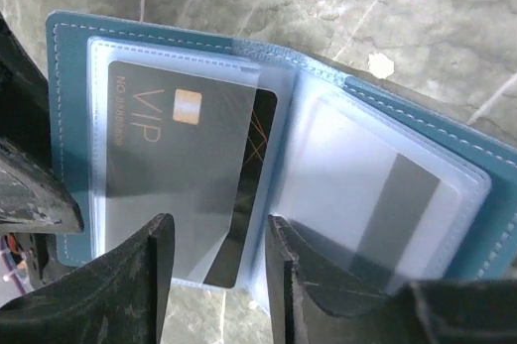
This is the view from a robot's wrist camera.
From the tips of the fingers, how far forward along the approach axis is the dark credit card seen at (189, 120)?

22 millimetres

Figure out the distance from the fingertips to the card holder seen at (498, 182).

85 millimetres

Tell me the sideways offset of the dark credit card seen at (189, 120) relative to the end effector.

10 millimetres to the left

